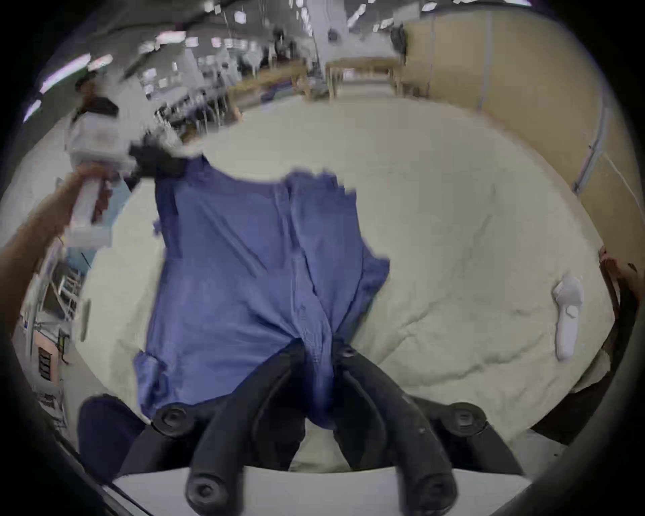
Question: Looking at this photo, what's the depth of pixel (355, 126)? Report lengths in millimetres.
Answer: About 462 mm

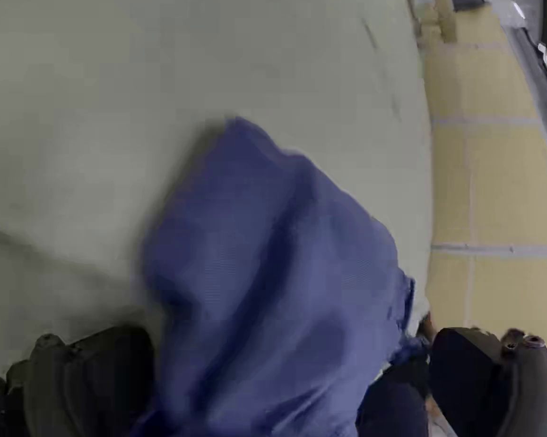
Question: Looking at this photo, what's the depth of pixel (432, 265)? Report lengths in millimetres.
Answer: About 1394 mm

